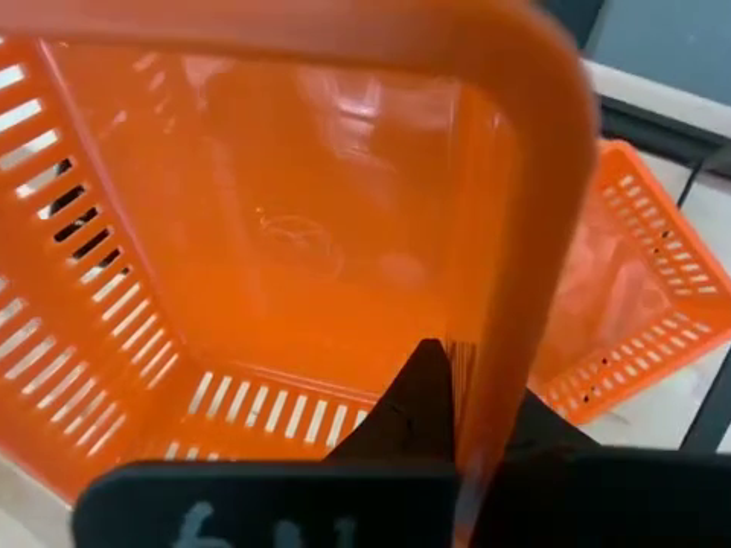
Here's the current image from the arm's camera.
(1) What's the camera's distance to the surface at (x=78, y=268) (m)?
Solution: 0.192 meters
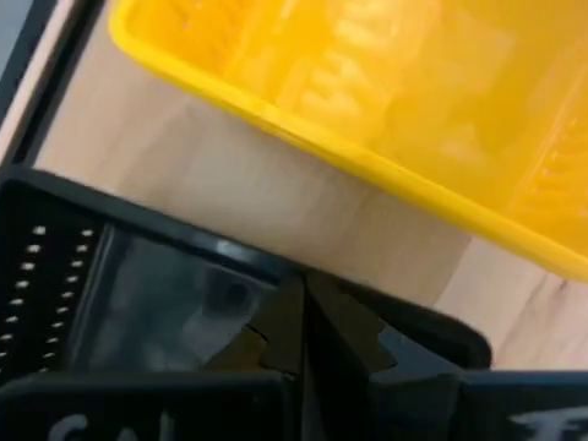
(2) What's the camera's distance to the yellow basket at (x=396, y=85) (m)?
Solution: 0.210 meters
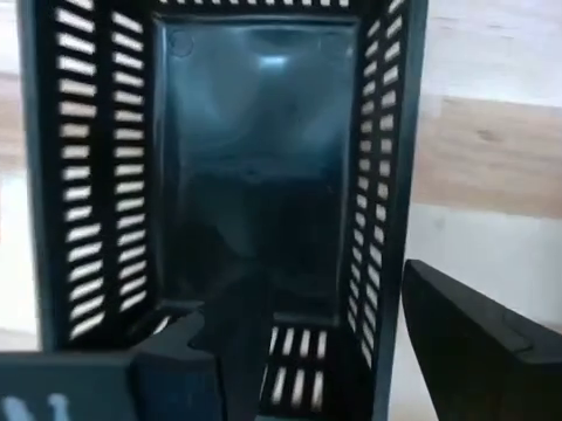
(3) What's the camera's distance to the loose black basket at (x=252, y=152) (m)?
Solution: 0.159 meters
